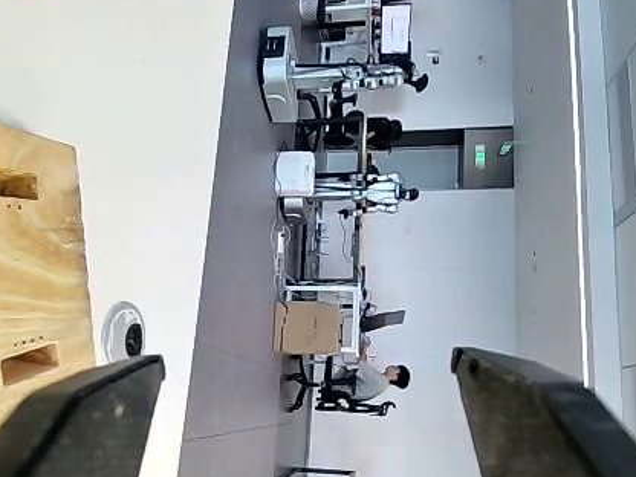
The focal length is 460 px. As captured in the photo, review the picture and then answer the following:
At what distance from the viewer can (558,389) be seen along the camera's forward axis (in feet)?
0.219

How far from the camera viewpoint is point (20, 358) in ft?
0.583

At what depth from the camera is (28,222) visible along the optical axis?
190 millimetres

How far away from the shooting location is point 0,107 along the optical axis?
214 millimetres

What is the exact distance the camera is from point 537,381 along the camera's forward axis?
0.068m

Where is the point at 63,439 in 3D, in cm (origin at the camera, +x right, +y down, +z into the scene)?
(-3.5, 2.7, 6.0)

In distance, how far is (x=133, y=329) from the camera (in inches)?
11.81

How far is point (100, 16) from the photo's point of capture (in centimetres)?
29.0

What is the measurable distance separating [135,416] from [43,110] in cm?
20.6

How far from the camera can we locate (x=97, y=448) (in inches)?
2.69

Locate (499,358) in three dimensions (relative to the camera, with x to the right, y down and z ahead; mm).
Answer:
(34, 22, 84)

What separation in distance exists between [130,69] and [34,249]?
0.169 metres

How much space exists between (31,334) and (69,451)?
14.7 cm

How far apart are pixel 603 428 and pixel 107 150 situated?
291mm

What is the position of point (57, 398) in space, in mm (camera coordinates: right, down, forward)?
(-38, 23, 65)

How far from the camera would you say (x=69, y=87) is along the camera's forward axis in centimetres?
25.9
